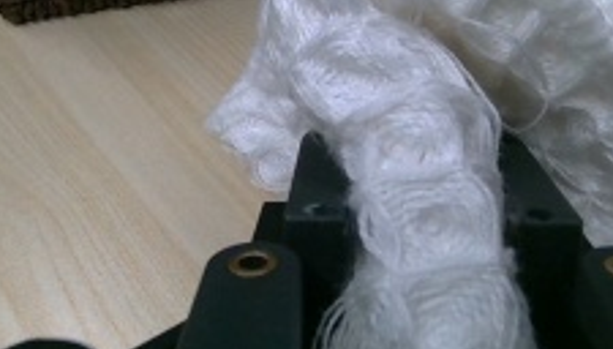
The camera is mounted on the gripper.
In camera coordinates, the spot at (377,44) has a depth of 0.084 m.
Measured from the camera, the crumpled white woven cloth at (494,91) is 0.088 m away.
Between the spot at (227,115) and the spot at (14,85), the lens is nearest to the spot at (227,115).
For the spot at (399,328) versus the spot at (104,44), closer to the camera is the spot at (399,328).
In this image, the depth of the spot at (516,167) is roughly 0.086 m.
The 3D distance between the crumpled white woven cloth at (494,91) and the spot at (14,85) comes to 0.164 m.
